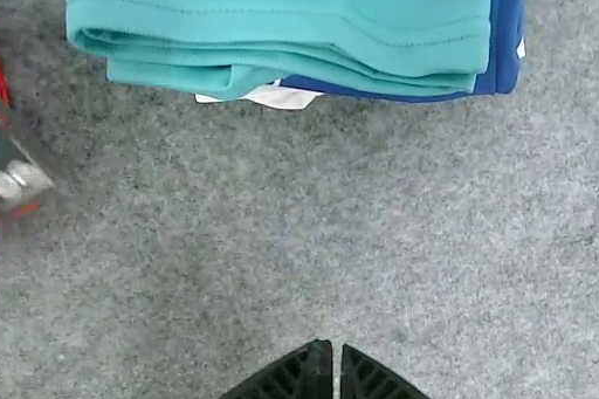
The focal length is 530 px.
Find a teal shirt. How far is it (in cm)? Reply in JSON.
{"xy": [289, 29], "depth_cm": 17.6}
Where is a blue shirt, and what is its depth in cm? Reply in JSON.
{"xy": [507, 36], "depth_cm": 19.4}
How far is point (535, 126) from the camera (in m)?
0.261
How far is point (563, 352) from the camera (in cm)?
29.0
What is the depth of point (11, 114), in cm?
20.0
